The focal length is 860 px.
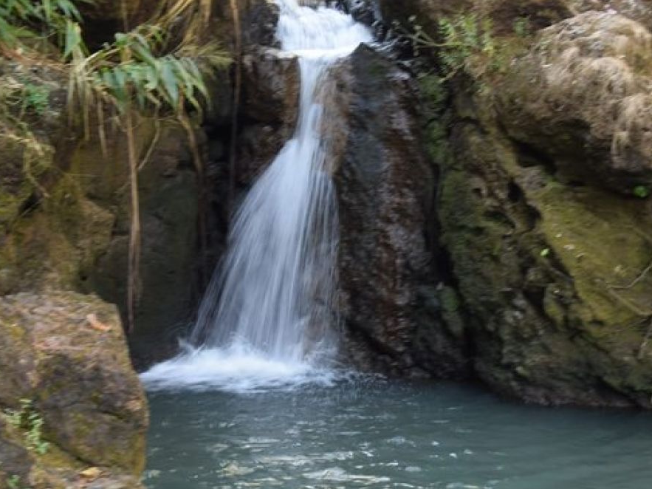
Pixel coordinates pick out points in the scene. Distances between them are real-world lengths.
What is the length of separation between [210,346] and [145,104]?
238 cm

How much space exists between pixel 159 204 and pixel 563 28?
12.7 feet

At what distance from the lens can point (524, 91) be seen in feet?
22.5

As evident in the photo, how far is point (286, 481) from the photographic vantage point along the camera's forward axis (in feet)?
16.7

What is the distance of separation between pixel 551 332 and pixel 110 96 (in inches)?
148

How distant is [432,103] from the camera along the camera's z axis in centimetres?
814

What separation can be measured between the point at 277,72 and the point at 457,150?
81.7 inches

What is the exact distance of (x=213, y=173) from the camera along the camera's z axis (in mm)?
8647

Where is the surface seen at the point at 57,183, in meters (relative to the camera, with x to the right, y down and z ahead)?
(-1.98, -0.45, 6.35)

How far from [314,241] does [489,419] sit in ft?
8.73

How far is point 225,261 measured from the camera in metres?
8.51

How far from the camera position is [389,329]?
7.80 metres

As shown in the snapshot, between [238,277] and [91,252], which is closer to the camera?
[91,252]

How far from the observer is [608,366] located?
652 centimetres

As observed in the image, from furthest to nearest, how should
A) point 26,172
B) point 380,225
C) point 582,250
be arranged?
point 380,225 → point 582,250 → point 26,172

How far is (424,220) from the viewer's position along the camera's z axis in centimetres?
801

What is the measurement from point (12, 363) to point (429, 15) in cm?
580

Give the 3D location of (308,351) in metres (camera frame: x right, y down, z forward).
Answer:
(-0.16, 0.98, 7.89)

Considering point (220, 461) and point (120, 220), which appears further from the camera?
point (120, 220)

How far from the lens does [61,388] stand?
149 inches

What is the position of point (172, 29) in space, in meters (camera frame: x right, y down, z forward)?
(-1.35, -1.88, 7.55)

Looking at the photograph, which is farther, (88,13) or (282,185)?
(282,185)

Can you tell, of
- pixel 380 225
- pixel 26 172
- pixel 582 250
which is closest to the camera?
pixel 26 172
